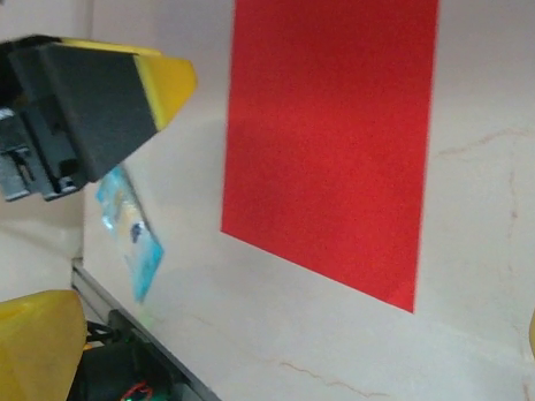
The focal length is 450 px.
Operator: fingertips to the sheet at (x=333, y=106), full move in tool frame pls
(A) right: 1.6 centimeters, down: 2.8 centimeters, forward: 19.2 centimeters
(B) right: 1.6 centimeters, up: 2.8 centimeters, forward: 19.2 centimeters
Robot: A
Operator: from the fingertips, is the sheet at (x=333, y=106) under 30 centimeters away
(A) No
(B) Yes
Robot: B
